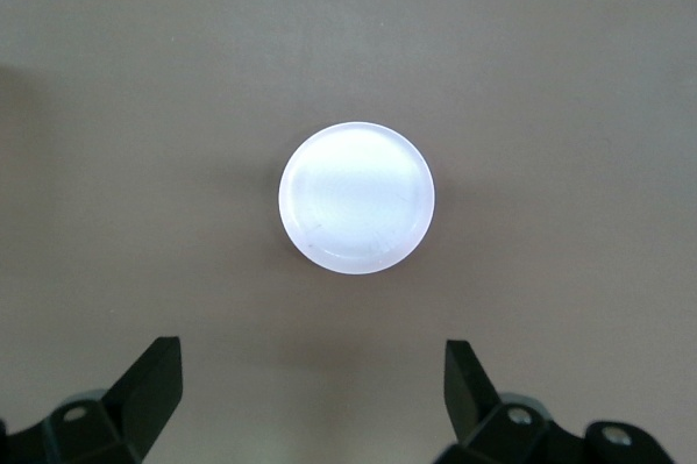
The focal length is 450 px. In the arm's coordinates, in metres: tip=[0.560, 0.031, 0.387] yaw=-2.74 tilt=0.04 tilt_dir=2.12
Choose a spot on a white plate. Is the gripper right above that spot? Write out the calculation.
White plate: pixel (356, 185)
Going straight down, the gripper lands at: (333, 186)
Offset right in the picture ≈ 0.028 m
Offset up in the picture ≈ 0.001 m
Picture right, in the arm's axes = (cos(yaw), sin(yaw)) = (cos(-2.74), sin(-2.74)) = (-0.920, -0.391)
Picture up, in the arm's axes = (-sin(yaw), cos(yaw)) = (0.391, -0.920)
Move = offset right * picture right + offset up * picture up = 0.028 * (-0.920, -0.391) + 0.001 * (0.391, -0.920) = (-0.025, -0.012) m
New position = tip + move = (0.560, 0.031) + (-0.025, -0.012) = (0.535, 0.019) m
Length of the move = sqrt((-0.025)^2 + (-0.012)^2) = 0.028 m
Lined up (within 0.02 m)? 0.028 >= 0.02, so no
